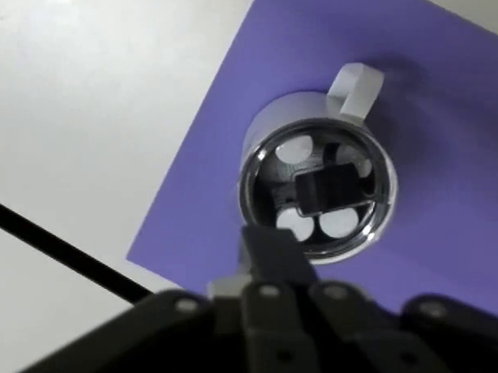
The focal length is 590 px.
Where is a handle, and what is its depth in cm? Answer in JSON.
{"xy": [363, 80], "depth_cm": 32.1}
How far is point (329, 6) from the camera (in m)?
0.39
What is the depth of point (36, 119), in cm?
44.6
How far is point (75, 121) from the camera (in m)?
0.44
